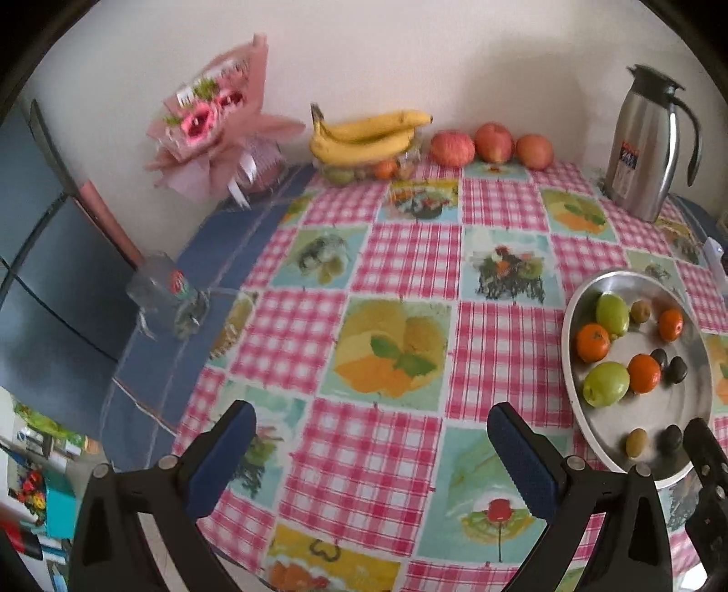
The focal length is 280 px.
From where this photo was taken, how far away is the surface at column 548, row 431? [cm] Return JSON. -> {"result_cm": 19.1}
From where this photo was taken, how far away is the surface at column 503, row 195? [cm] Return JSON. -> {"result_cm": 35.7}
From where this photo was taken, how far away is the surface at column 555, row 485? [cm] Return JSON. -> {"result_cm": 5.4}
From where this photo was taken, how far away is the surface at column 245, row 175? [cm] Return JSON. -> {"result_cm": 41.2}
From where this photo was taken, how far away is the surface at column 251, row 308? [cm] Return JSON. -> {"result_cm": 34.9}
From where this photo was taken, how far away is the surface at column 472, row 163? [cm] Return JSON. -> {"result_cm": 43.1}
